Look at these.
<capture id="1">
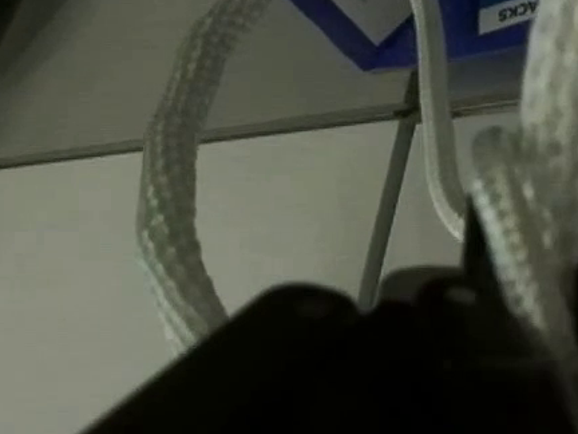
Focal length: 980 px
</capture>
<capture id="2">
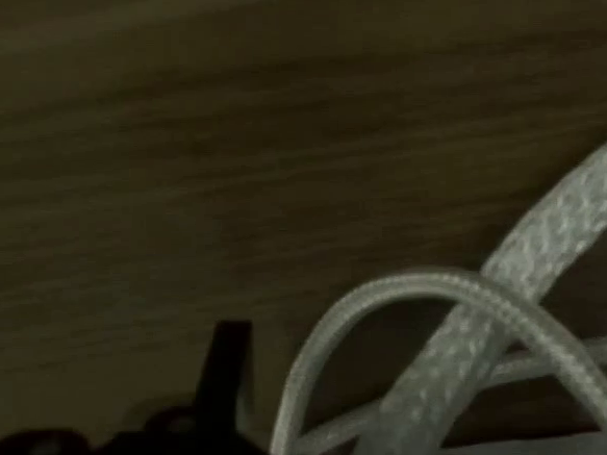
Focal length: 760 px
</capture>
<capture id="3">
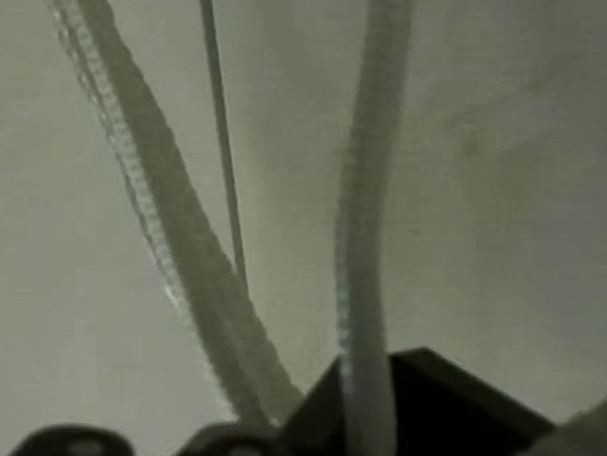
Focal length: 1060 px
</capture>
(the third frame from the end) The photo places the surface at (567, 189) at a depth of 5.3 in.
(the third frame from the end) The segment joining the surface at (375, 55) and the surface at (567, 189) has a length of 9.9 in.
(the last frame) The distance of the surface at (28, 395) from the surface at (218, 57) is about 7.5 in.
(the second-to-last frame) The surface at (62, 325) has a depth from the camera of 7.1 in.
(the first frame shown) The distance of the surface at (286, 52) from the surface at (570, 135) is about 13.6 in.
